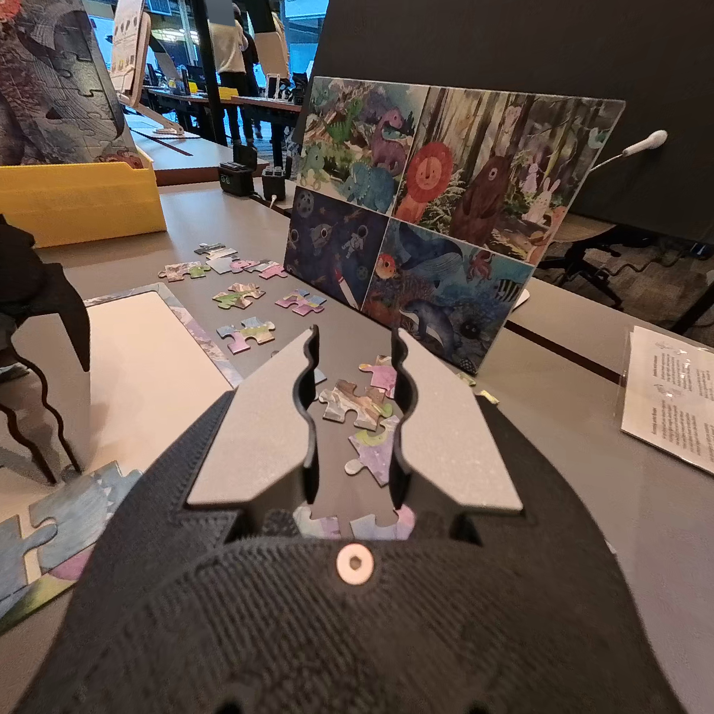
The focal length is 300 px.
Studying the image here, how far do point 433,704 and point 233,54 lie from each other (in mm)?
3865

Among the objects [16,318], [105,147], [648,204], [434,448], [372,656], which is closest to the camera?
[372,656]

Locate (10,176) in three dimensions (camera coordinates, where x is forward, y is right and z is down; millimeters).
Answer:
(363, -419, -219)

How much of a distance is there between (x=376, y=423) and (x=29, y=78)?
0.62 meters

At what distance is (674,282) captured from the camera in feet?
7.30

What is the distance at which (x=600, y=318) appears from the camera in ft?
1.33

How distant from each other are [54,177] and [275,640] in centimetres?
57.9

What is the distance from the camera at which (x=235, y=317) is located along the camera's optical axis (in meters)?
0.34

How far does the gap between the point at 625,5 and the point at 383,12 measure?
8.88 inches

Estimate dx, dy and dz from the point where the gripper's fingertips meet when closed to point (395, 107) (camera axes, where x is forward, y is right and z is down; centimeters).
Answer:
(13.5, 3.7, -22.6)

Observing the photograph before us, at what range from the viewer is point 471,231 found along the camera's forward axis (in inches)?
10.69

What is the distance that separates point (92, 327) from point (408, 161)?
0.36 m

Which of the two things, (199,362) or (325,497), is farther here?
(199,362)

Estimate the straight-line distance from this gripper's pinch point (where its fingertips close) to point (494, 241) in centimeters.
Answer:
18.3

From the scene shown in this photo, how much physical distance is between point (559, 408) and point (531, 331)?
0.405ft

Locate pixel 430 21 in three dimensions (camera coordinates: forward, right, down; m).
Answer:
(0.290, 0.072, -0.325)

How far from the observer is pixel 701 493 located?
222 mm

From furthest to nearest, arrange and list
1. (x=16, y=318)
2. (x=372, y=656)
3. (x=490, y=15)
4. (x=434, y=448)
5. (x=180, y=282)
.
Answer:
(x=180, y=282)
(x=490, y=15)
(x=16, y=318)
(x=434, y=448)
(x=372, y=656)

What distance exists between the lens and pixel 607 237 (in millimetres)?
1659

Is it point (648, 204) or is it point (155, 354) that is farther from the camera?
point (155, 354)

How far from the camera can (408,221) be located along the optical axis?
306 millimetres

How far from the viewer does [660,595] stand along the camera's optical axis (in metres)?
0.17

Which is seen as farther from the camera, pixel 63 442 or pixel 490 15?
pixel 490 15

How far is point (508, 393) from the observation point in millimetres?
285

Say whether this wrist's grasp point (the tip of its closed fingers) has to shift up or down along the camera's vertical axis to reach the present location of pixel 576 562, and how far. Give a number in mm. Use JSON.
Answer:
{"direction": "down", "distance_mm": 51}

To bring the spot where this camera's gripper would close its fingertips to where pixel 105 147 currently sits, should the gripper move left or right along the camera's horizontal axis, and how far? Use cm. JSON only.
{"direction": "left", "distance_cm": 37.0}

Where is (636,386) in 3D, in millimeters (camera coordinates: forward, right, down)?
(303, 283, 30)
